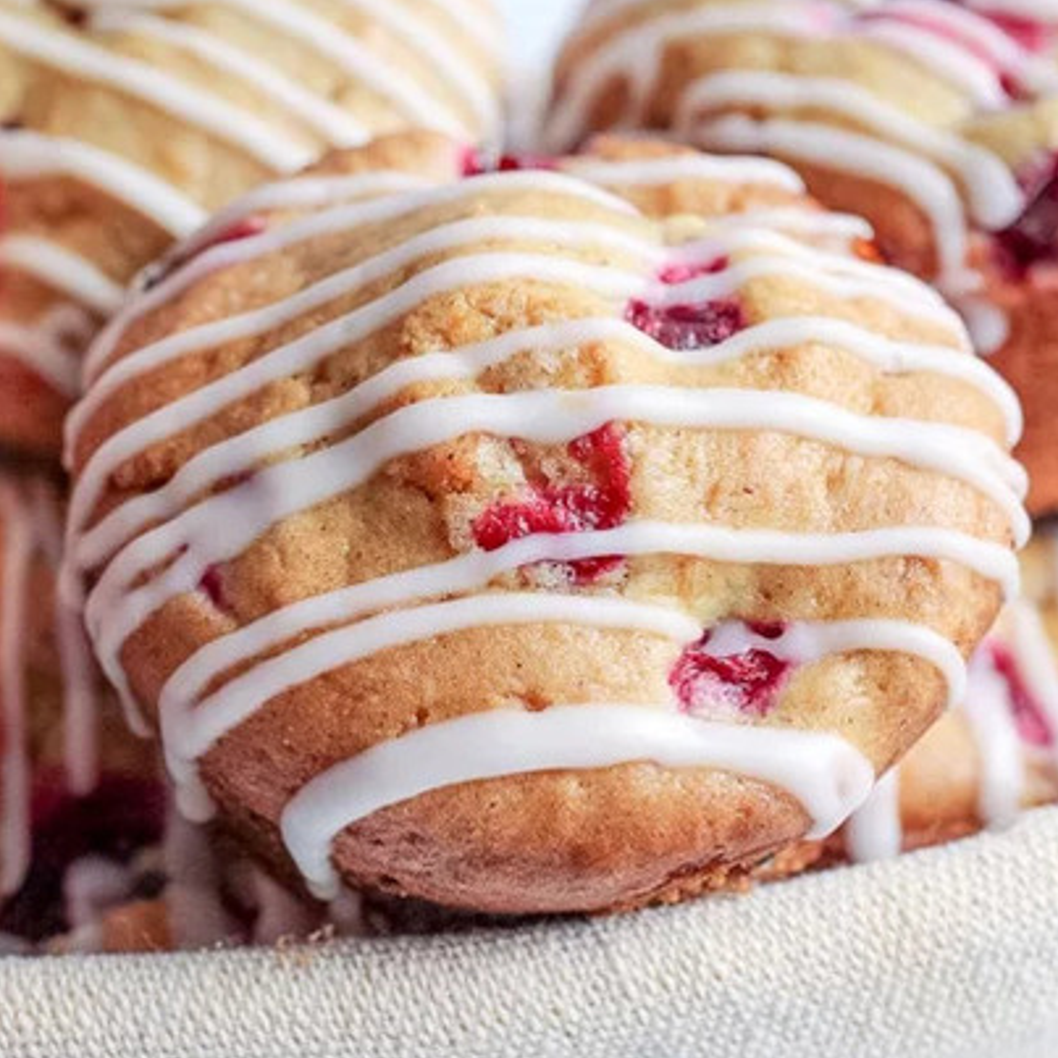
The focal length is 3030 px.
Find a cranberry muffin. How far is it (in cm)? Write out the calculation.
Position in the image: (539, 521)
Edge pixels: (74, 536), (1019, 505)
Size in the image = sqrt((1019 - 74)**2 + (536 - 505)**2) = 946 px
Physical size ~ 7.2 cm
Distance from the camera = focal length * physical size / size in the image = 3030 * 7.2 / 946 = 23.1 cm
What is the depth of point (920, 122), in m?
0.270
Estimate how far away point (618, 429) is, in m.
0.228
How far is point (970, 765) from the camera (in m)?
0.261
